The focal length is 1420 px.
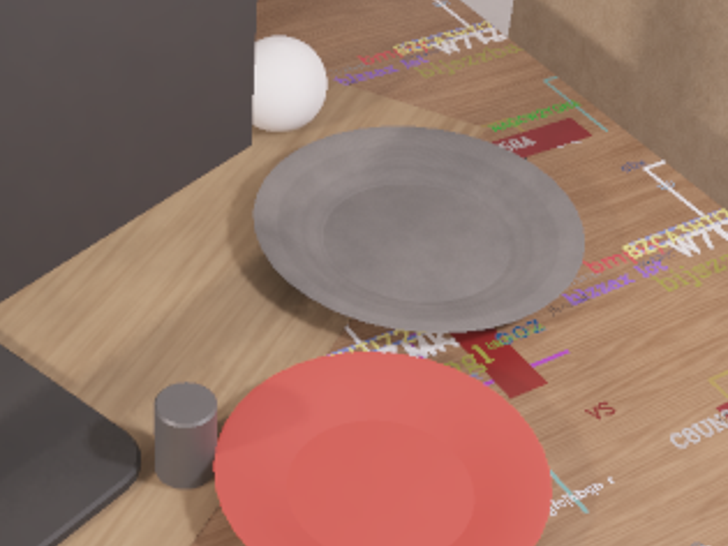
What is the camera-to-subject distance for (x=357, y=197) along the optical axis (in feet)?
3.097

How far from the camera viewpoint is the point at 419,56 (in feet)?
3.599

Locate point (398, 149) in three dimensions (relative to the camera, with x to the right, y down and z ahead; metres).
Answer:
(0.023, -0.085, 0.973)

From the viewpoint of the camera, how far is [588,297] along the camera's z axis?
89.3 centimetres

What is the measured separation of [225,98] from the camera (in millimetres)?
793

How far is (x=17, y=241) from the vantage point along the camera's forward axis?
70.4 cm

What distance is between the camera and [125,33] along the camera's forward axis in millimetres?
698

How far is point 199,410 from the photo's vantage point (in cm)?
72.1

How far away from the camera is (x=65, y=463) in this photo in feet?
2.423

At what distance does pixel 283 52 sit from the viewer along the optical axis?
960 mm
